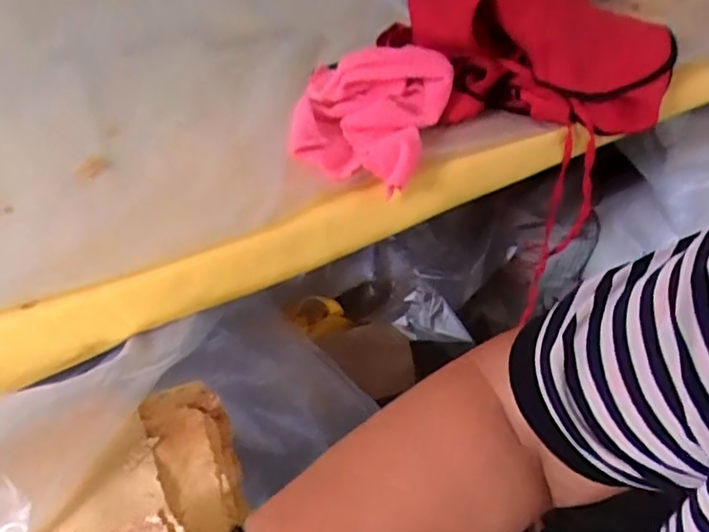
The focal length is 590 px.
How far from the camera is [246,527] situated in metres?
0.311

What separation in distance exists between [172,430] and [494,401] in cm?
32.4

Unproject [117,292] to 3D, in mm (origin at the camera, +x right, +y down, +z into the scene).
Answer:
(-226, 26, 563)

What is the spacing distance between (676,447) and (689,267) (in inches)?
3.17

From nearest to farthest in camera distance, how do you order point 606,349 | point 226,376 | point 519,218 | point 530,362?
point 606,349, point 530,362, point 226,376, point 519,218

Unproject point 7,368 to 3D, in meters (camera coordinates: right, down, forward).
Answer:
(-0.328, 0.097, 0.558)

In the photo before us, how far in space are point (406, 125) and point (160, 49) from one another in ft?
1.339

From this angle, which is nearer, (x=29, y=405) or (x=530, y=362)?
(x=530, y=362)

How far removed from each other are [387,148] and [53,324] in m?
0.370

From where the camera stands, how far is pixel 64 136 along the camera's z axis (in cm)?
71.5

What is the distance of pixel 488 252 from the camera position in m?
1.078

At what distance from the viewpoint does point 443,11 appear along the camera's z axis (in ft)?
1.886

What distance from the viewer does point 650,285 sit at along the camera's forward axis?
283 millimetres

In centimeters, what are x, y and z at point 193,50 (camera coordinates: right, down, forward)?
(-22.3, -29.8, 81.8)

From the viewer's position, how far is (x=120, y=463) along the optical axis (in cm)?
49.2

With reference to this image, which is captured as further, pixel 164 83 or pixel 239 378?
pixel 164 83

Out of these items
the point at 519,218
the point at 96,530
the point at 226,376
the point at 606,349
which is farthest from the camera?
the point at 519,218

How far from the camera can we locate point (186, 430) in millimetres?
527

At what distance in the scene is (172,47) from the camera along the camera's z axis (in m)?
0.823

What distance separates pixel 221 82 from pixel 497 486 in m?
0.680

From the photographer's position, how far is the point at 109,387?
49.4cm

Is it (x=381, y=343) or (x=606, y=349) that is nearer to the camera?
(x=606, y=349)

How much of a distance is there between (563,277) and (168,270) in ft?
2.757
